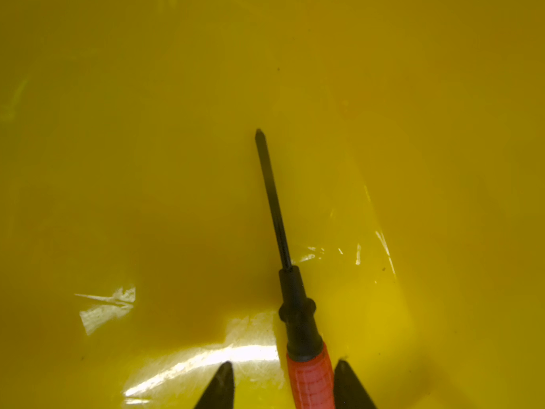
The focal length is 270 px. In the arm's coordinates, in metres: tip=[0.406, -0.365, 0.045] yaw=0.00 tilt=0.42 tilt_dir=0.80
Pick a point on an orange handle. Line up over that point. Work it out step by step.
Orange handle: pixel (312, 397)
Spot straight below the gripper: (267, 343)
Error right in the image ≈ 0.013 m
Error up in the image ≈ -0.012 m
Image right, in the arm's axes = (cos(yaw), sin(yaw)) = (cos(0.00), sin(0.00)) = (1.000, 0.000)
Image up, in the arm's axes = (-sin(yaw), cos(yaw)) = (0.000, 1.000)
Move = error right × image right + error up × image up = 0.013 × (1.000, 0.000) + (-0.012) × (0.000, 1.000) = (0.013, -0.012) m
Target = tip + move = (0.406, -0.365) + (0.013, -0.012) = (0.419, -0.377) m
Distance to move = √(0.013² + (-0.012)²) = 0.018 m
Lined up to begin with (within 0.02 m)? 0.018 < 0.02, so yes
